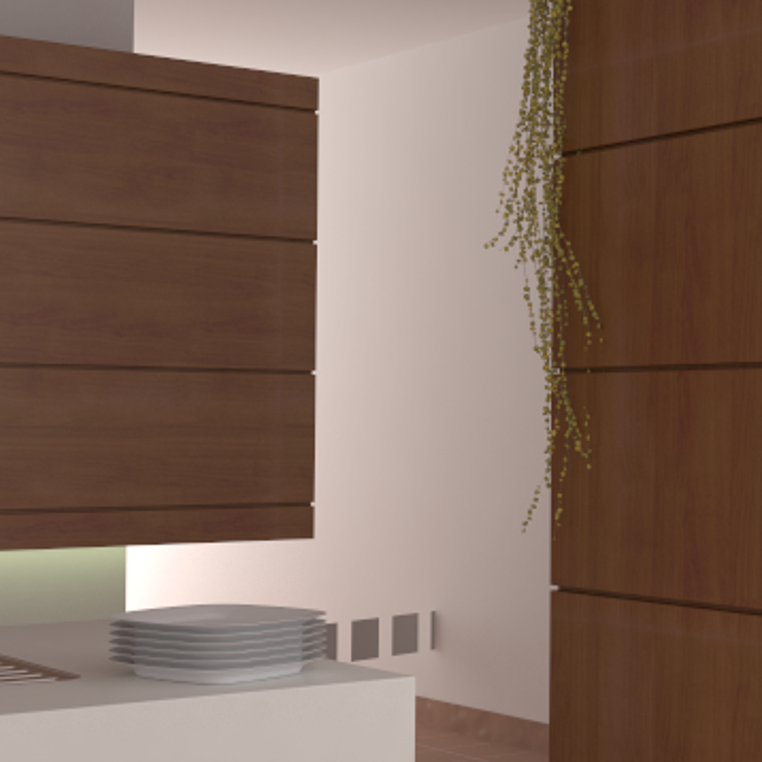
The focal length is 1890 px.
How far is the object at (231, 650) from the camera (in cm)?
228.7
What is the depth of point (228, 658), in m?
2.276
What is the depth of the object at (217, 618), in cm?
228.8
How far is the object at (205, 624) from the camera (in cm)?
228.7
